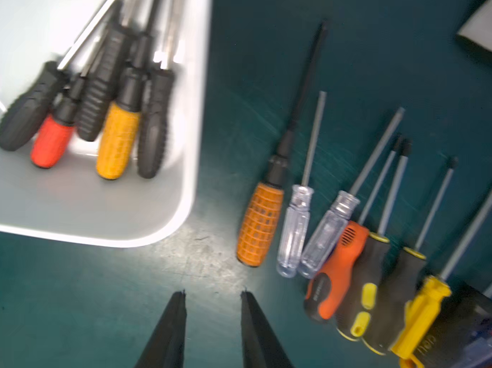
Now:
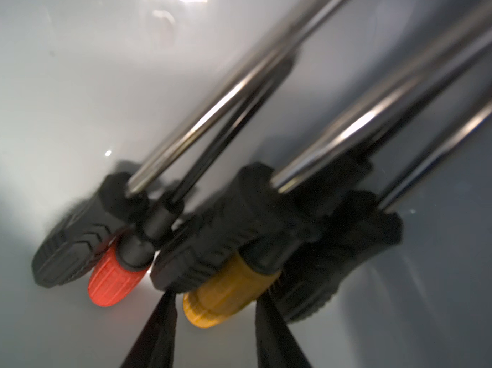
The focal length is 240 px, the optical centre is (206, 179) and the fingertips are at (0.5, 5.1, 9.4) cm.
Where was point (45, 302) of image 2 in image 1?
[4, 170]
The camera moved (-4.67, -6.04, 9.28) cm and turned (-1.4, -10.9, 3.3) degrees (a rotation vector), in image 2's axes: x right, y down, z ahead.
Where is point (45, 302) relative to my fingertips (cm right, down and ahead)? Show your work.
Match in image 1: (4, 170)
Lens distortion: small
Corrected for the turn = (4, 170) rotated by (1.4, 10.9, -3.3) degrees = (72, 175)
Shift in y = 175 - 302 = -127 px
Pixels from centre = 175 - 179 = -4 px
Depth = (focal length * move down - pixels from centre * move ahead) / shift = (240 * (-6.04) - (-4) * 9.28) / (-127) = (-1449.6 - (-37.12)) / (-127) = -1412.48 / (-127) = 11.1 cm
Right of the camera ≈ -7.5 cm
Down from the camera ≈ 5.3 cm
From the fingertips = (right, down, depth) - fingertips = (-7.5, 5.3, 11.1) - (0.5, 5.1, 9.4) = (-8.0, 0.2, 1.7) cm
Between the fingers? no
